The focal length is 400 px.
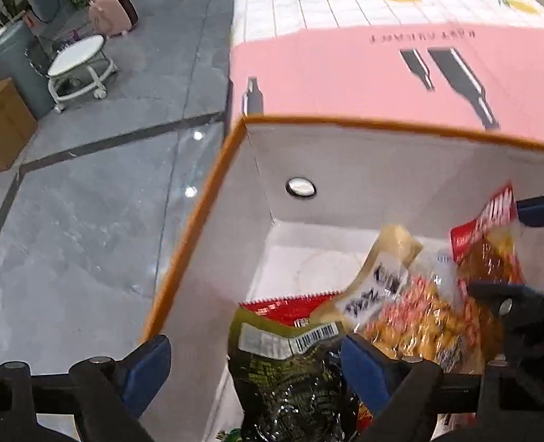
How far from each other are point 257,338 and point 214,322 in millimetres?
41

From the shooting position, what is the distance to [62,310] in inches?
31.74

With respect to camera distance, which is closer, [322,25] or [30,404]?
[30,404]

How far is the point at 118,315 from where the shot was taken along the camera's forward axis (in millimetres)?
777

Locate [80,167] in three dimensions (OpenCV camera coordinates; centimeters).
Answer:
(-58.9, -17.3, 110.9)

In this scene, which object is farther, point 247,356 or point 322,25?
point 322,25

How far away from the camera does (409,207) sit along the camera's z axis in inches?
10.88

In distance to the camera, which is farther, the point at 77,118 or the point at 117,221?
the point at 77,118

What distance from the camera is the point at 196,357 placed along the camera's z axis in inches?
8.45

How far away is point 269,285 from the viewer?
11.77 inches

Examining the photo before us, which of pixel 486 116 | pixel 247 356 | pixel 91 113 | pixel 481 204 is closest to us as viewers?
pixel 247 356

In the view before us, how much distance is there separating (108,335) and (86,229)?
0.325 m

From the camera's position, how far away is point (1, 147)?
117.3 cm

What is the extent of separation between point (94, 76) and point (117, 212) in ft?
2.148

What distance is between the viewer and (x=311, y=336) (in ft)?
0.698

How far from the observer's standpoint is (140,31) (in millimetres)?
1675

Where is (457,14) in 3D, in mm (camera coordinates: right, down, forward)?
(303, -341, 528)

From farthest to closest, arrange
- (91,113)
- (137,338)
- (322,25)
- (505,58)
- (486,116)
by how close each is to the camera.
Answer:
(91,113) → (137,338) → (322,25) → (505,58) → (486,116)

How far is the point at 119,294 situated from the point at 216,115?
23.28 inches

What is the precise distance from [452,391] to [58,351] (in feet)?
2.862

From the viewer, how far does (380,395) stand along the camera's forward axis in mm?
99

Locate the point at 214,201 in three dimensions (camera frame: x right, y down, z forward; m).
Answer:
(-0.032, -0.011, 0.221)

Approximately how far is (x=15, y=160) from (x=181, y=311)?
55.41 inches
